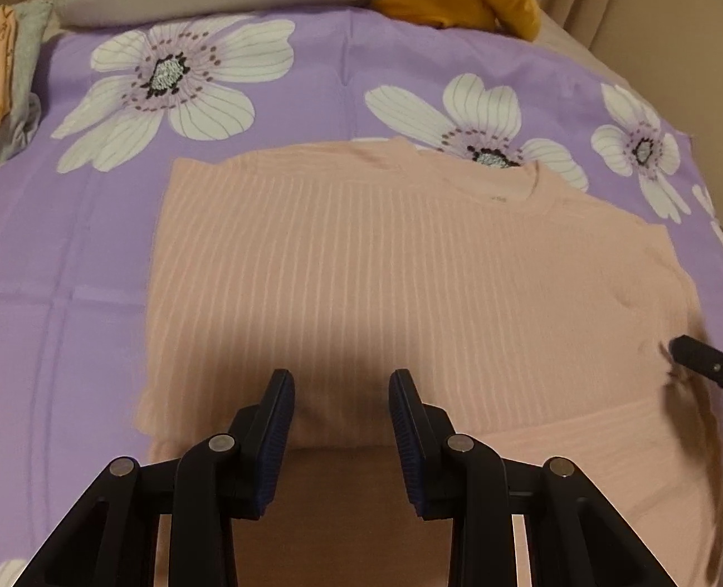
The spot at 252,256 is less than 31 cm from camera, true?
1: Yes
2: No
1: Yes
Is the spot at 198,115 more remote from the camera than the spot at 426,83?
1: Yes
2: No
2: No
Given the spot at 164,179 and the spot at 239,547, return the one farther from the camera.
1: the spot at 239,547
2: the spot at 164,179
2: the spot at 164,179
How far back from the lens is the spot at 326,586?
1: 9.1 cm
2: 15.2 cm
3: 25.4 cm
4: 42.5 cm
1: 9.1 cm
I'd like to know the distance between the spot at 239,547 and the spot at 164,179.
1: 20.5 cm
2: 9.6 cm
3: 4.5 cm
1: 20.5 cm
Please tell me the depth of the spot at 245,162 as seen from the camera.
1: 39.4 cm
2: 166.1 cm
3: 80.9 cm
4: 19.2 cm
4: 19.2 cm
